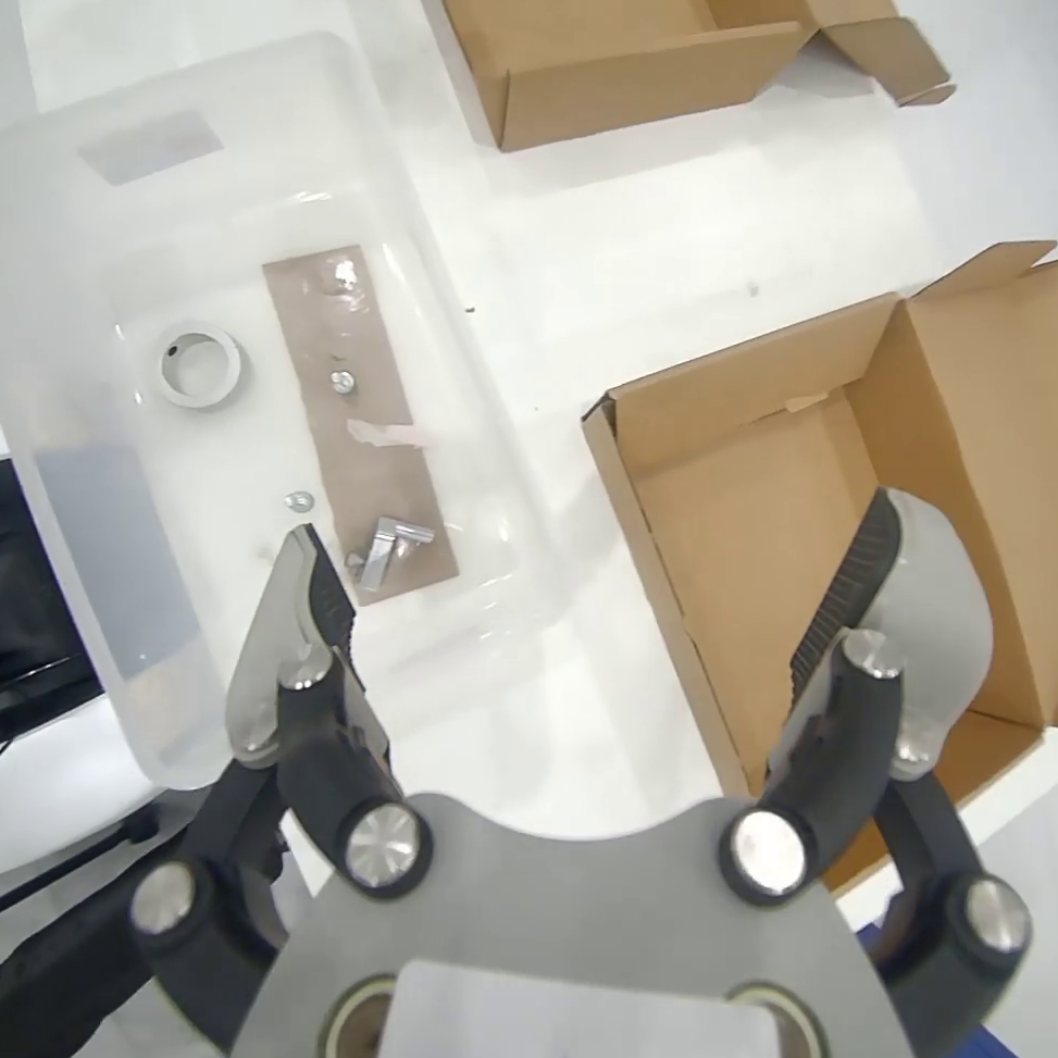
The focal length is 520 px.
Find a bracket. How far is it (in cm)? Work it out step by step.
Position in the image: (382, 551)
Opposite edges: (379, 590), (409, 522)
Apparent size = √((409 − 379)² + (590 − 522)²) = 74 px
Physical size ≈ 4.6 cm
Depth = focal length × physical size / apparent size = 520 × 4.6 / 74 = 32.3 cm
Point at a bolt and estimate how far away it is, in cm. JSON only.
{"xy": [341, 384], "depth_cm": 31.4}
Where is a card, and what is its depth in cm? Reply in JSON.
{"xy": [365, 305], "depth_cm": 32.0}
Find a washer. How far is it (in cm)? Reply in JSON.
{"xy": [296, 499], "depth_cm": 30.5}
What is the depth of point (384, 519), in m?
0.317
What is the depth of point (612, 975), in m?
0.049
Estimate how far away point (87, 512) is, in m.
0.229
